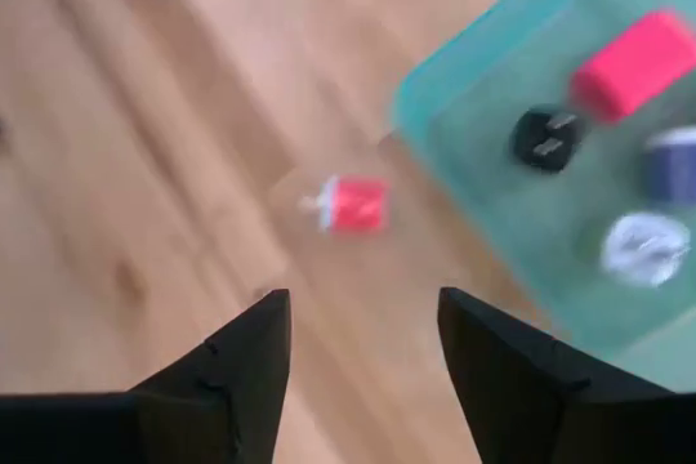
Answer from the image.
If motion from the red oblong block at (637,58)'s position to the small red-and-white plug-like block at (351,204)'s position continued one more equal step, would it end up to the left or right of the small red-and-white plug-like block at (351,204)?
Left.
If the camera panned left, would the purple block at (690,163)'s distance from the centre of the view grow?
Yes.
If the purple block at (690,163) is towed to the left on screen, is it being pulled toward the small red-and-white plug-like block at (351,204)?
Yes.
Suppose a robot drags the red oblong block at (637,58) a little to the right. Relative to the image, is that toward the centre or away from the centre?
Away from the centre.
